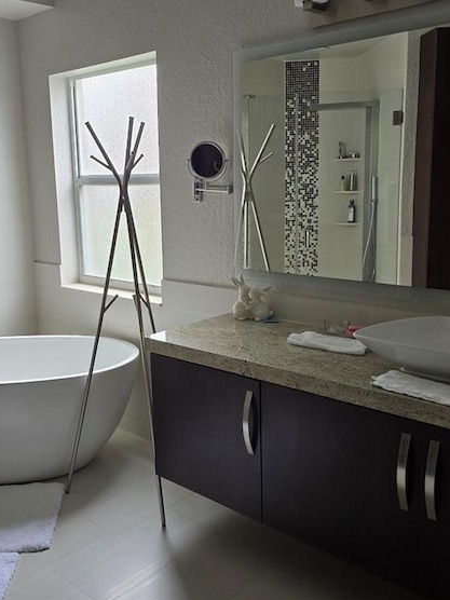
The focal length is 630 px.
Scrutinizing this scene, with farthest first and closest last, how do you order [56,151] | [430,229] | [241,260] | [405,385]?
[56,151] → [241,260] → [430,229] → [405,385]

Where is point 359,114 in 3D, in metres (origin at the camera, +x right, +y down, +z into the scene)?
(0.50, -0.69, 2.38)

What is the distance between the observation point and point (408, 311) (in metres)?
2.40

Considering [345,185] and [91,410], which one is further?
[91,410]

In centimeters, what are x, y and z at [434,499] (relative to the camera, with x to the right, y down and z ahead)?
(57, 54, 176)

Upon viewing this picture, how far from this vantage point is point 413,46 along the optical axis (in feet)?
7.30

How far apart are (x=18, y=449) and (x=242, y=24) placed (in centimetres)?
216

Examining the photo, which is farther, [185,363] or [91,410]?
[91,410]

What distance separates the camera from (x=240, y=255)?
286 centimetres

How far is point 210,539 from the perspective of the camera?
2.56 meters

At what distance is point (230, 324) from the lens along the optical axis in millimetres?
2672

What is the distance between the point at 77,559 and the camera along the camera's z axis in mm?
2432

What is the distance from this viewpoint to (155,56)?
3.11m

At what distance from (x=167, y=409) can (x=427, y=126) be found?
141cm

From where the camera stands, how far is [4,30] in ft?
12.4

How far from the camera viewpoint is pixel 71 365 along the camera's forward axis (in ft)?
11.9

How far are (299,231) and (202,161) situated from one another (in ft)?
2.05

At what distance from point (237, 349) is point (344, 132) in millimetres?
927

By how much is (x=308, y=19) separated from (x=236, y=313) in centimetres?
121

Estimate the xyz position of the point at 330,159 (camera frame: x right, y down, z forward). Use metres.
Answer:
(0.41, -0.55, 2.49)

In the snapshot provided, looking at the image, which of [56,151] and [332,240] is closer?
[332,240]

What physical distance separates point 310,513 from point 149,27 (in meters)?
2.35

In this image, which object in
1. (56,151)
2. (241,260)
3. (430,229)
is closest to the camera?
(430,229)
